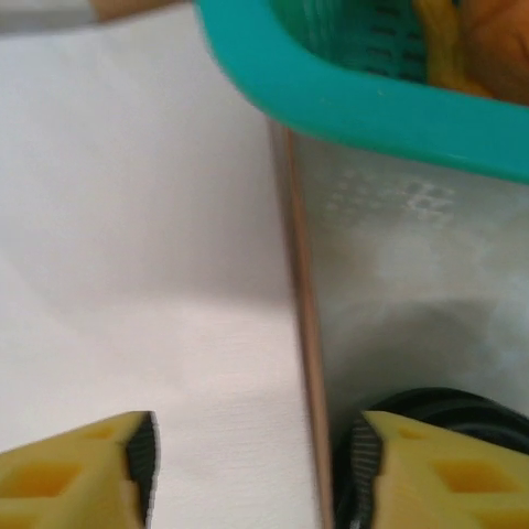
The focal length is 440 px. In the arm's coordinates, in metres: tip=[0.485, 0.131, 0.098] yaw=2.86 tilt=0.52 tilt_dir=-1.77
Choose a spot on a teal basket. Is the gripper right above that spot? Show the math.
Teal basket: pixel (333, 66)
Going straight down, the gripper lands at: (264, 368)
Gap right in the image ≈ 0.016 m
Gap up in the image ≈ 0.072 m
Image right, in the arm's axes = (cos(yaw), sin(yaw)) = (cos(2.86), sin(2.86)) = (-0.961, 0.278)
Image up, in the arm's axes = (-sin(yaw), cos(yaw)) = (-0.278, -0.961)
Move = gap right × image right + gap up × image up = 0.016 × (-0.961, 0.278) + 0.072 × (-0.278, -0.961) = (-0.035, -0.065) m
Target = tip + move = (0.485, 0.131) + (-0.035, -0.065) = (0.450, 0.066) m
Length of the move = √((-0.035)² + (-0.065)²) = 0.074 m
Lined up (within 0.02 m)? 0.074 ≥ 0.02, so no
